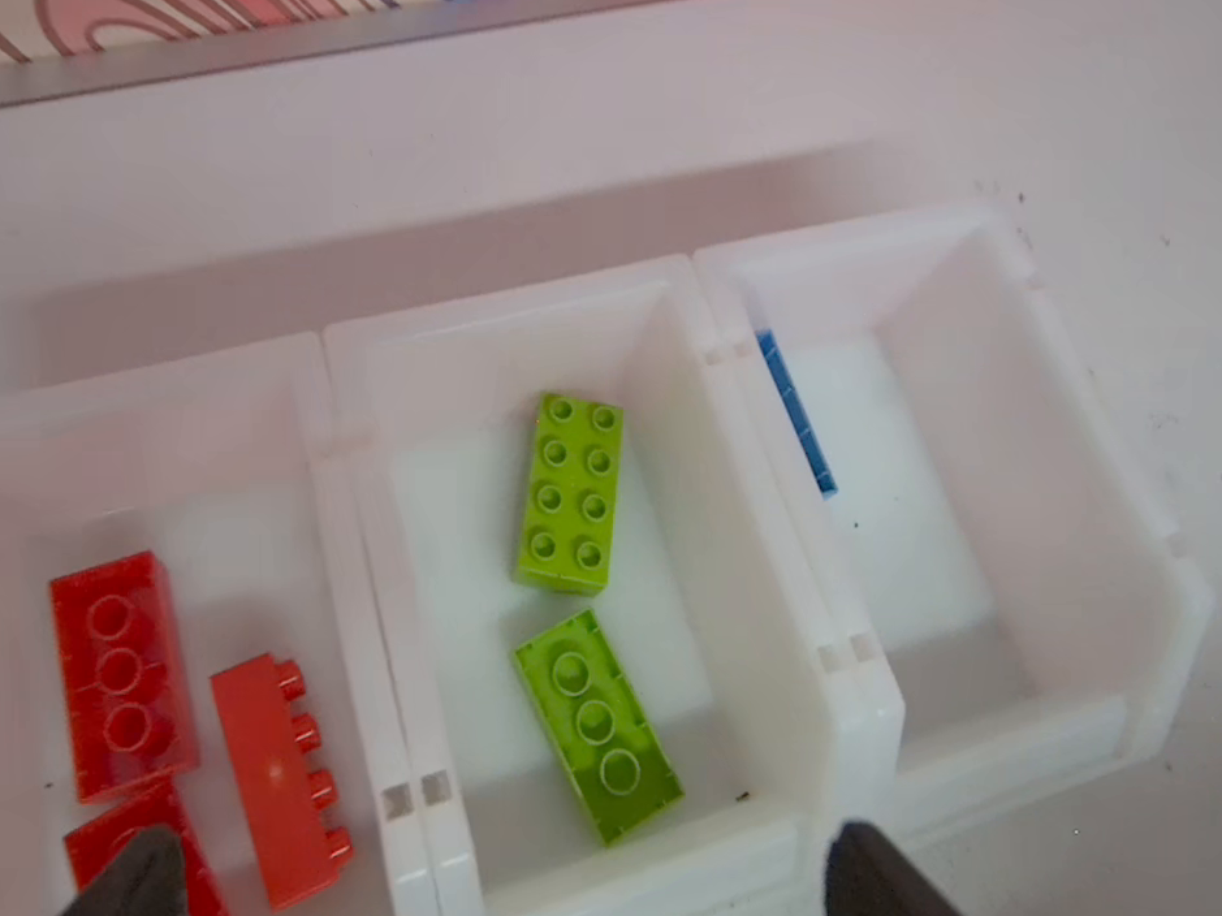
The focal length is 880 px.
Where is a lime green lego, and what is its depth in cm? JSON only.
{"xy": [590, 705], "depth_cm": 28.9}
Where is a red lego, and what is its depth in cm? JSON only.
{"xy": [285, 798], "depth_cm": 25.2}
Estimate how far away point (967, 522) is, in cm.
34.6
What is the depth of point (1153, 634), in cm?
27.9
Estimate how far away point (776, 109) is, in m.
0.426
